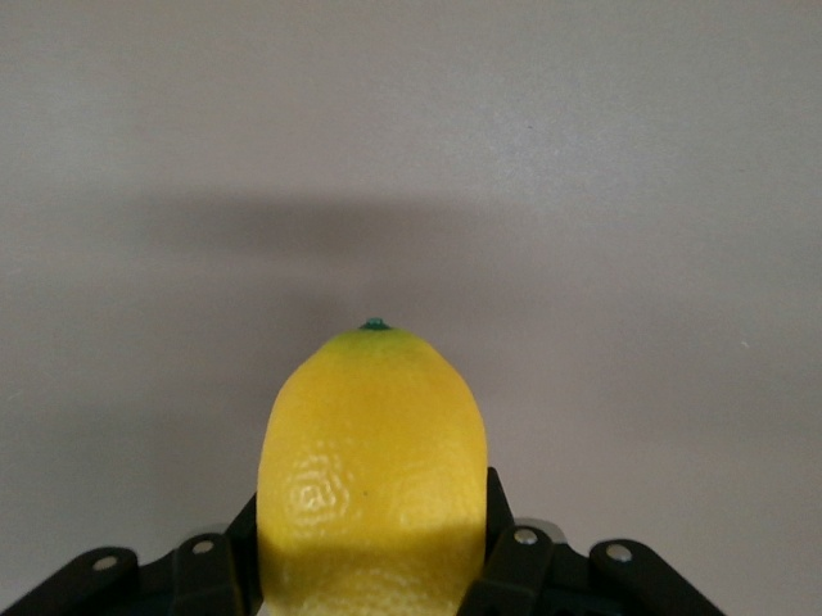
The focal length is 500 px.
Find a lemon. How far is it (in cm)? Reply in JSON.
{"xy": [375, 461], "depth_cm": 10.9}
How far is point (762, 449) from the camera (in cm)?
30.6
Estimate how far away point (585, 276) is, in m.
0.284
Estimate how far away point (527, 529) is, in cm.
11.6
